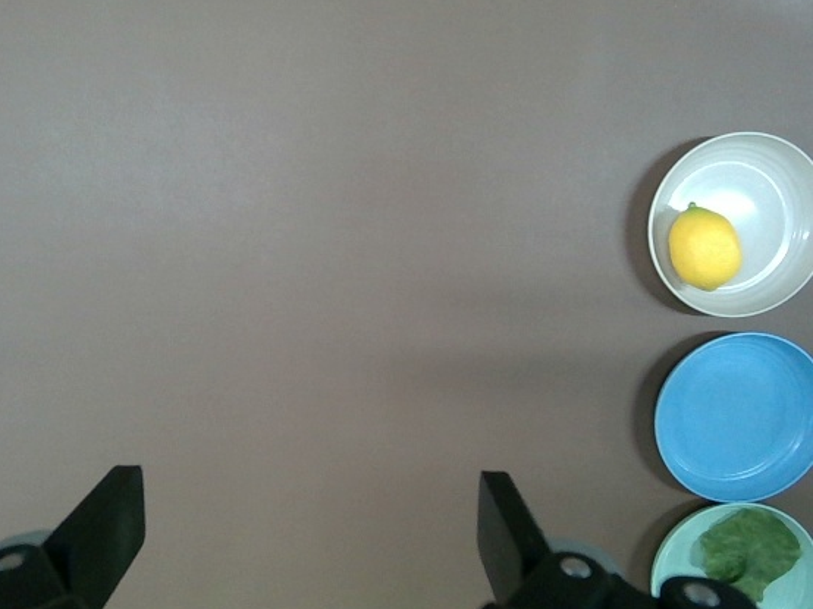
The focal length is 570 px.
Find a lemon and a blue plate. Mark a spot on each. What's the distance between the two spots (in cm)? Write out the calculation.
Lemon: pixel (703, 236), depth ≈ 57.4 cm
Blue plate: pixel (735, 401), depth ≈ 64.3 cm
Gap in the image plane ≈ 19.9 cm
Depth gap = 64.3 − 57.4 = 6.9 cm
Straight-line distance = √(gap in the image plane² + depth gap²) = √(19.9² + 6.9²) = 21.1 cm
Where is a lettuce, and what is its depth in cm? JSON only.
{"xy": [749, 548], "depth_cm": 64.4}
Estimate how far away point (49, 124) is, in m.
0.605
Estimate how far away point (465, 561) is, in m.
0.667
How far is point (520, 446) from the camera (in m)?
0.653
